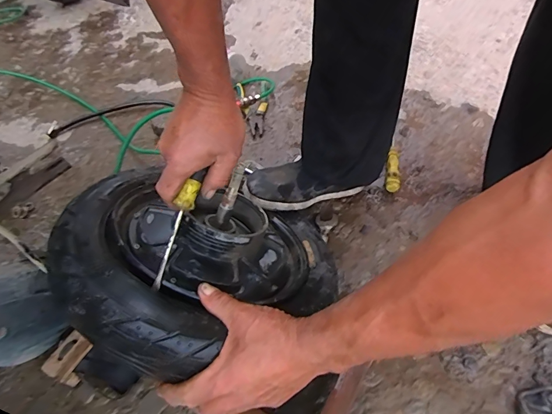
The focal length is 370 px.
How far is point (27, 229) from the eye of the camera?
0.732m

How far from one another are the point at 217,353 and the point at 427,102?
2.558 feet

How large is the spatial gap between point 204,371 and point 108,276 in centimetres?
13.9

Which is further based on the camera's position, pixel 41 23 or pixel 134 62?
pixel 41 23

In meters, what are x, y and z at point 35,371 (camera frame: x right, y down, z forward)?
(-0.366, 0.251, 0.569)

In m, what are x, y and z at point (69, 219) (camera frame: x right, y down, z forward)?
(-0.246, 0.015, 0.444)

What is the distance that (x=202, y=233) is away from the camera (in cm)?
45.3

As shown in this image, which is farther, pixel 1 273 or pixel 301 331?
pixel 1 273

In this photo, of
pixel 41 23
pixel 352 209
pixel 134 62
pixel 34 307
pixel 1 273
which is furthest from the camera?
pixel 41 23

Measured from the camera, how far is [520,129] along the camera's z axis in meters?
0.479

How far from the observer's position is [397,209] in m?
0.712

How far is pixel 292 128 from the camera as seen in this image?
855 millimetres

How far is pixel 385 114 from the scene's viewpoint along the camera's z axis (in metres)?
0.602

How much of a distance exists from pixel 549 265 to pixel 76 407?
24.05 inches

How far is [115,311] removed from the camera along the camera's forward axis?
1.173 feet

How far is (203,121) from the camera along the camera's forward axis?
0.370m

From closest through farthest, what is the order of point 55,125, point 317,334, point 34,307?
point 317,334 < point 34,307 < point 55,125

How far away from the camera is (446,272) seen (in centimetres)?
23.5

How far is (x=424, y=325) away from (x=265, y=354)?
0.149 meters

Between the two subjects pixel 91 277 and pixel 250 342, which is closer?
pixel 250 342

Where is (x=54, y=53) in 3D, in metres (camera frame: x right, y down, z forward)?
(-0.675, -0.468, 1.138)

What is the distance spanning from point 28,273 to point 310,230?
1.278 feet

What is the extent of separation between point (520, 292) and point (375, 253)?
451mm
